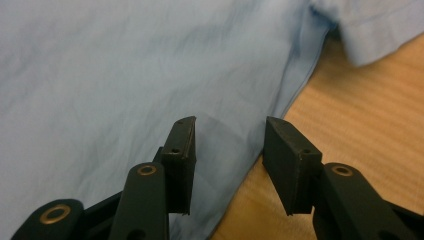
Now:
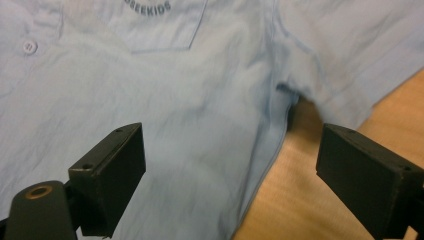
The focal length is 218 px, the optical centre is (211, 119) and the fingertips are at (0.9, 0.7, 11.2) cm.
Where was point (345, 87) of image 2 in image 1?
[376, 16]
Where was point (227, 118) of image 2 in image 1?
[256, 40]
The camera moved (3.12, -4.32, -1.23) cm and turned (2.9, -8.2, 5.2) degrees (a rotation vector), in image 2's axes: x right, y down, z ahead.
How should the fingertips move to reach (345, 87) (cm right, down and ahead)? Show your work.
Same point in image 1: (376, 16)
Lens distortion: small
Without the rotation = (376, 16) rotated by (-2.9, 8.2, -5.2) degrees = (415, 0)
Shift in y = 0 − 87 = -87 px
Pixels from centre = 0 − 119 = -119 px
Depth = (focal length × move down − pixels from centre × move ahead) / shift = (218 × (-4.32) − (-119) × (-1.23)) / (-87) = (-941.76 − 146.37) / (-87) = -1088.13 / (-87) = 12.5 cm
Right of the camera = (x − centre x) × depth / focal length = (345 − 211) × 12.5 / 218 = 7.7 cm
Down from the camera = (y − centre y) × depth / focal length = (87 − 119) × 12.5 / 218 = -1.8 cm
From the fingertips = (right, down, depth) − fingertips = (7.7, -1.8, 12.5) − (0.9, 0.7, 11.2) = (6.8, -2.5, 1.3) cm
Would the fingertips close on that exact spot? no
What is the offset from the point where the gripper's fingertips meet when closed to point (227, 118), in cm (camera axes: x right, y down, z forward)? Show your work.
Same point in image 1: (256, 40)
Lens distortion: small
Without the rotation = (256, 40) rotated by (-2.9, 8.2, -5.2) degrees = (281, 44)
Shift in y = 44 − 118 = -74 px
Pixels from centre = 44 − 119 = -75 px
Depth = (focal length × move down − pixels from centre × move ahead) / shift = (218 × (-4.32) − (-75) × (-1.23)) / (-74) = (-941.76 − 92.25) / (-74) = -1034.01 / (-74) = 14.0 cm
Right of the camera = (x − centre x) × depth / focal length = (227 − 211) × 14.0 / 218 = 1.0 cm
Down from the camera = (y − centre y) × depth / focal length = (118 − 119) × 14.0 / 218 = -0.1 cm
From the fingertips = (right, down, depth) − fingertips = (1.0, -0.1, 14.0) − (0.9, 0.7, 11.2) = (0.1, -0.8, 2.8) cm
Would the fingertips close on that exact spot? no
